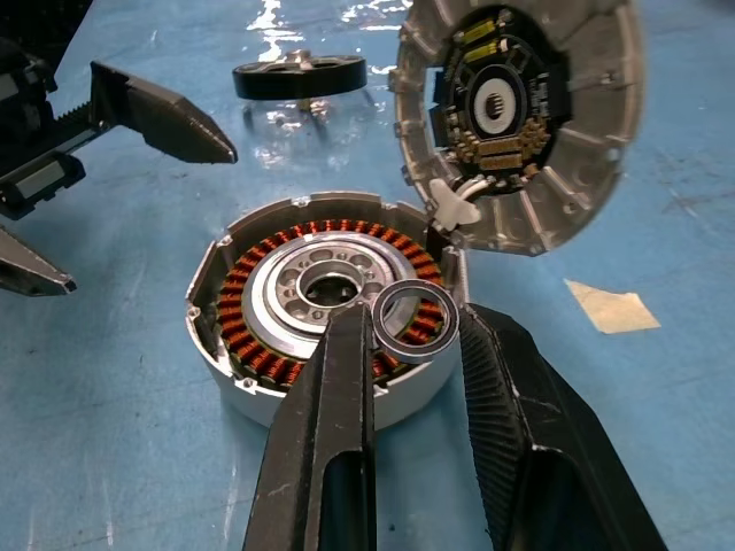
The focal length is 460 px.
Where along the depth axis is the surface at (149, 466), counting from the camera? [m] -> approximately 0.150 metres
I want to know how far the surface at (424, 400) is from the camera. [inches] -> approximately 5.5 inches
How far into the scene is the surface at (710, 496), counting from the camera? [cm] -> approximately 13.6 centimetres
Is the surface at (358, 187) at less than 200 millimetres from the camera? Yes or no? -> no
